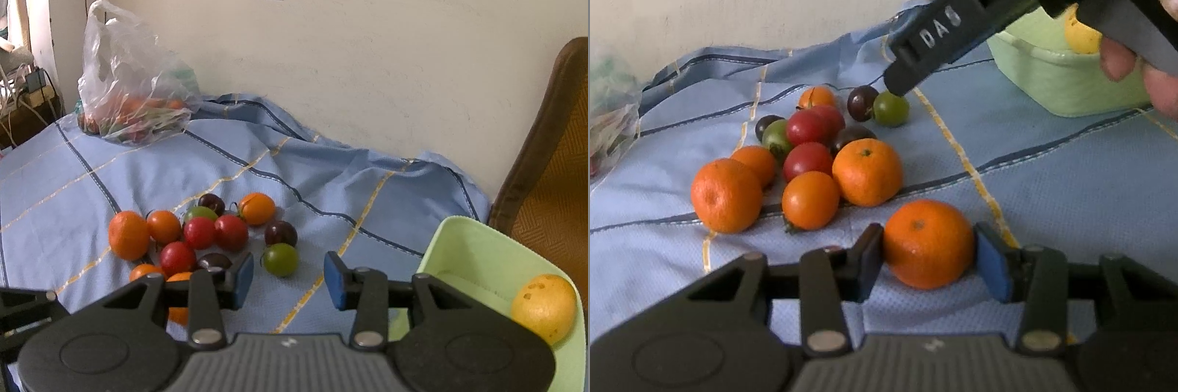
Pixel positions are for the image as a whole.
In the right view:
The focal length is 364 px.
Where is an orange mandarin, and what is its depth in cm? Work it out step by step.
Location: (928, 243)
Opposite edges: (928, 199), (928, 290)
Size in pixels = 290 - 199 = 91 px
True size ≈ 3.5 cm
Depth = focal length · true size / size in pixels = 364 · 3.5 / 91 = 14.0 cm
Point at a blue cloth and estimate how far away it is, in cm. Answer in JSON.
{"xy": [1095, 203], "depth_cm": 17.6}
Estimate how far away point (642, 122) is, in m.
0.295
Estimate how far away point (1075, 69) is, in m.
0.214
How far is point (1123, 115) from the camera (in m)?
0.248
